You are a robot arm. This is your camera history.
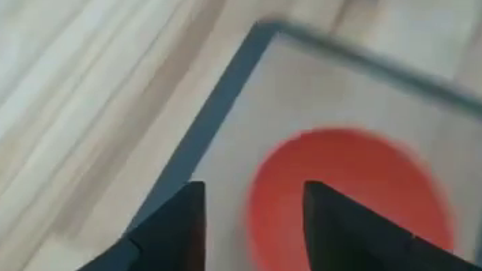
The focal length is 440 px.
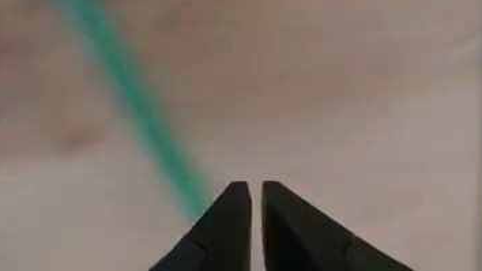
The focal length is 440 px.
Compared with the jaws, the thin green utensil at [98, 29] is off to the left.
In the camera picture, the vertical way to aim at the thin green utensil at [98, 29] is up.
